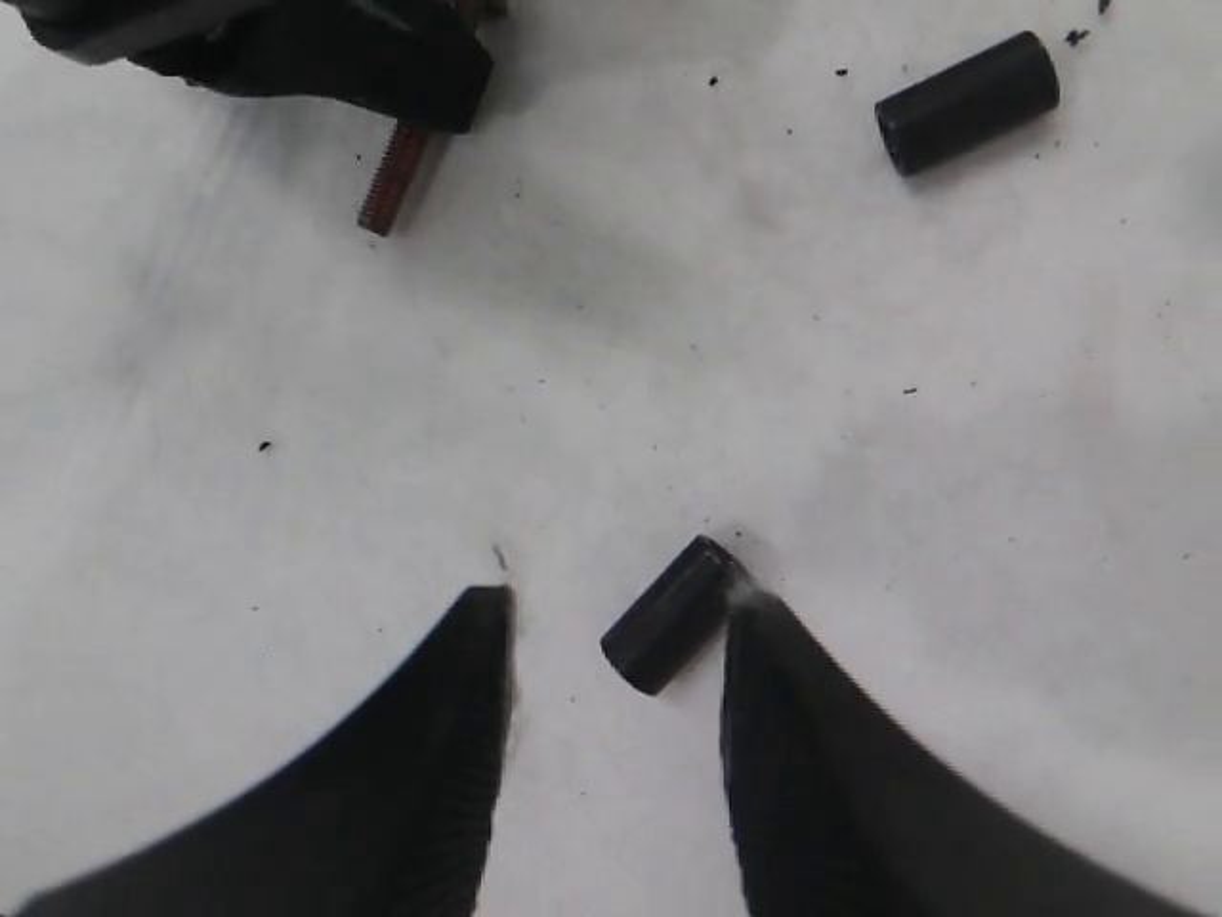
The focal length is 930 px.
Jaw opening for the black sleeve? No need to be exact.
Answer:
Approx. 17 mm.
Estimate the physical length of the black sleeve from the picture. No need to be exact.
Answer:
Approx. 36 mm.
